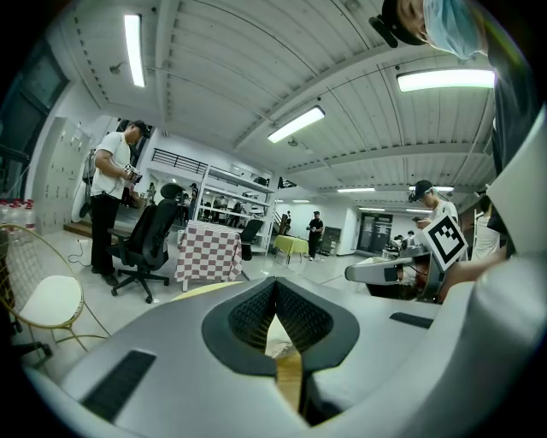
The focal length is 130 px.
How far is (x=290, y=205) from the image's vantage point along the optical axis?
666.4 cm

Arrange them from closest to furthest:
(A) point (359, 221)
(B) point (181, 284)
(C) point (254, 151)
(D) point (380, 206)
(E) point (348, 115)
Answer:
1. (B) point (181, 284)
2. (E) point (348, 115)
3. (C) point (254, 151)
4. (D) point (380, 206)
5. (A) point (359, 221)

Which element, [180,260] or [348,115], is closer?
[180,260]

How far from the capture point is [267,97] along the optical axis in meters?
1.68

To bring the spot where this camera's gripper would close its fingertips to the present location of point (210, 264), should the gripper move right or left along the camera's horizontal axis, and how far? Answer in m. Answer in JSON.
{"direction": "left", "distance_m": 0.735}

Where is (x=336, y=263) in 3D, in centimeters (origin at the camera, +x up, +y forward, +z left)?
(-166.6, 400.1, -211.2)

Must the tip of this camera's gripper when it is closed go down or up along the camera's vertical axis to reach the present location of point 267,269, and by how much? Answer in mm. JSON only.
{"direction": "down", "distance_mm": 1090}

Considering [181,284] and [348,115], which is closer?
[181,284]

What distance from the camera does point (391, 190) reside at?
130.37 inches

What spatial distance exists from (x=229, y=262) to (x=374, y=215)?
6059 mm

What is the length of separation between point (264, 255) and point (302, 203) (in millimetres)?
3648

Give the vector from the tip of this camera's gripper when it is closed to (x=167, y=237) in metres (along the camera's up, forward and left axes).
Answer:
(-0.171, 0.961, 1.085)

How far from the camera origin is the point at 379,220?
4746 millimetres

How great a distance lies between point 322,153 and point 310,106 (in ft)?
4.79

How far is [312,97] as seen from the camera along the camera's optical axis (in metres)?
1.50

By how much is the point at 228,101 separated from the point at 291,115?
1164 mm

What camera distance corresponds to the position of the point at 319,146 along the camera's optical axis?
2737mm

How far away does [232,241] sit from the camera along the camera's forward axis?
4.814ft

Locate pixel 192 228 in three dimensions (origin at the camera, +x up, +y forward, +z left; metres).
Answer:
(-0.143, 1.206, 0.845)

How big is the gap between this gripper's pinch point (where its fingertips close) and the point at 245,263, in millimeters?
2817

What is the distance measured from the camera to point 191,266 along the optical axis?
47.62 inches

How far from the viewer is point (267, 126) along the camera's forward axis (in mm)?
2383

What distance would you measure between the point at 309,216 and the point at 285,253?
2.54 metres

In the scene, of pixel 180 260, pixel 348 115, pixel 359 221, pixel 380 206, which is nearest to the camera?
pixel 180 260

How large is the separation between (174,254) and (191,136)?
9.193ft

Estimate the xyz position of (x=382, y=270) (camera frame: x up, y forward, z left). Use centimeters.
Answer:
(-8.1, 14.6, -15.7)

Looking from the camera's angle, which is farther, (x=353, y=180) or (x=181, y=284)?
(x=353, y=180)
